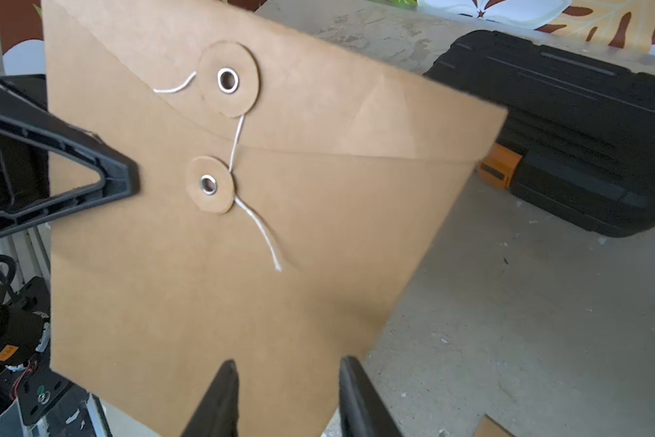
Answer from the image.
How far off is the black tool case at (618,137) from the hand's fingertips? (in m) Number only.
0.368
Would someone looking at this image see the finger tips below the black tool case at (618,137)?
yes
